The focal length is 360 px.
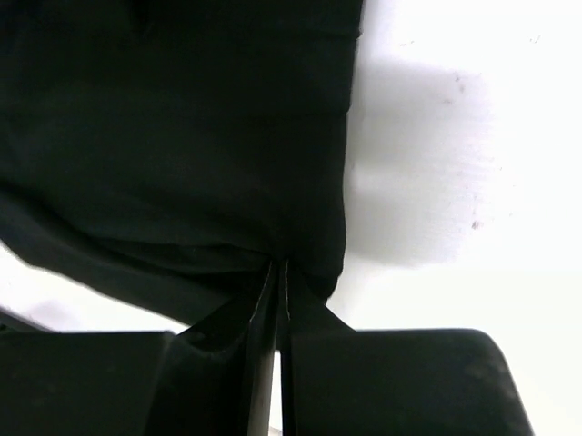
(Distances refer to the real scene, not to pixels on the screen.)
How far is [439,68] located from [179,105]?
0.10 meters

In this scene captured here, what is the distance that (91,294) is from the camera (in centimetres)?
28.6

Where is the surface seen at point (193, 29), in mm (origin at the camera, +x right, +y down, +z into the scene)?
(-38, -73, 137)

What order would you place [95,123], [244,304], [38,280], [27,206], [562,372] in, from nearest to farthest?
[244,304] < [562,372] < [95,123] < [27,206] < [38,280]

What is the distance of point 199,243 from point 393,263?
0.308 ft

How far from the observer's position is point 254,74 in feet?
0.45

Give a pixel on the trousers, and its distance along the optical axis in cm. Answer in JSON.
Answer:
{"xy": [182, 118], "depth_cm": 15.5}

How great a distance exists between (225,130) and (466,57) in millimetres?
94

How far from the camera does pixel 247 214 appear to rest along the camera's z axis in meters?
0.16

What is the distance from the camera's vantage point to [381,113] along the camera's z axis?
0.14 meters

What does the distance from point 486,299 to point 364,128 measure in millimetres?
87

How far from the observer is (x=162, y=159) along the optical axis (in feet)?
0.55

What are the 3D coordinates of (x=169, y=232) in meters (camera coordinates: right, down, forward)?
(-0.063, 0.006, 0.183)

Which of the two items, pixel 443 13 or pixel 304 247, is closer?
pixel 443 13

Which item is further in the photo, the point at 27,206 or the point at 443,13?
the point at 27,206

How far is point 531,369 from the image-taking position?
152 mm

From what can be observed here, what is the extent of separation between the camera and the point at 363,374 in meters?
0.03

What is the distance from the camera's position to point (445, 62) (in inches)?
4.79
